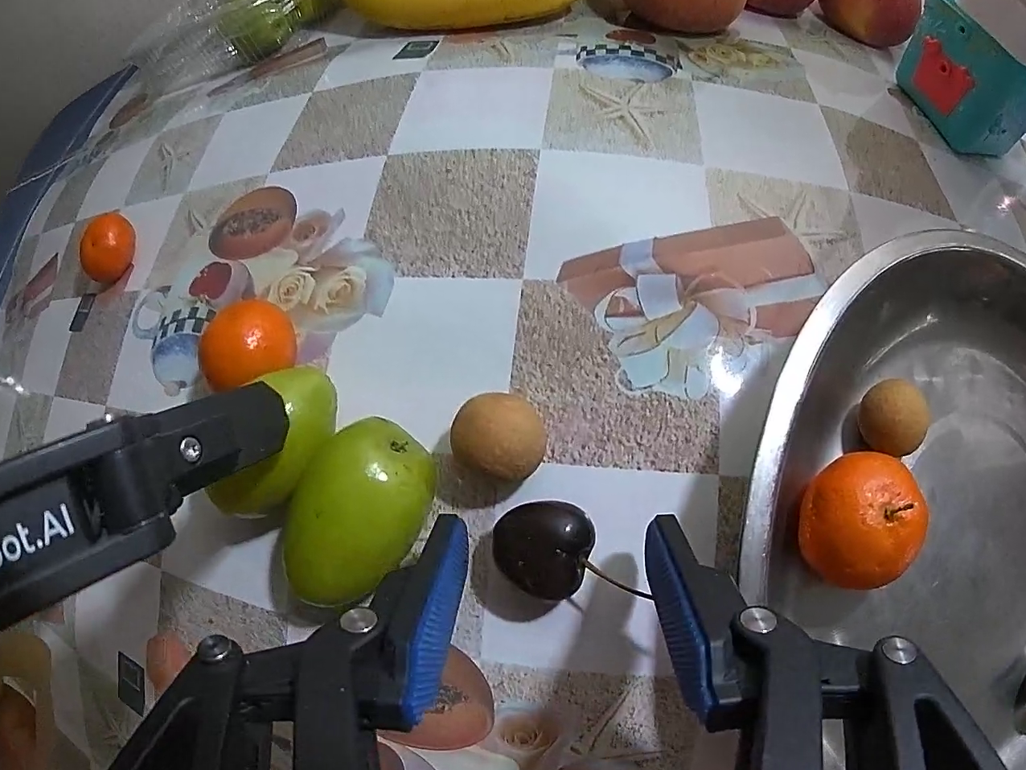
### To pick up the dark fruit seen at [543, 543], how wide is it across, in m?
Roughly 0.026 m

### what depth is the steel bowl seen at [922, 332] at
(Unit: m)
Roughly 0.145 m

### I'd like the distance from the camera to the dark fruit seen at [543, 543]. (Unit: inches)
Roughly 4.8 in

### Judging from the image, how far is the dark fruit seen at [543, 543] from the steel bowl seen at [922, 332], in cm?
Roughly 15.6 cm

